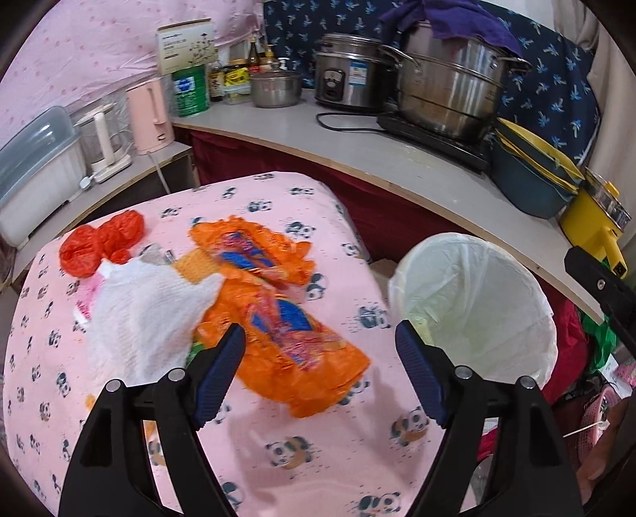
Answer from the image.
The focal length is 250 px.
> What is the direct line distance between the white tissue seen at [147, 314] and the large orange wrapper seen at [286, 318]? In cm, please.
around 12.2 cm
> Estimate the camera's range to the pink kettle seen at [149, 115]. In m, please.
around 0.519 m
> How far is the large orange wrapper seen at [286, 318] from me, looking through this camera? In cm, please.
around 20.7 cm
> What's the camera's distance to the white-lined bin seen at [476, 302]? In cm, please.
around 35.7 cm
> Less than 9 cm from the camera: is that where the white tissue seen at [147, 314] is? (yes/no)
no
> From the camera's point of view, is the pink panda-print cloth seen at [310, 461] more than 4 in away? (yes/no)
yes
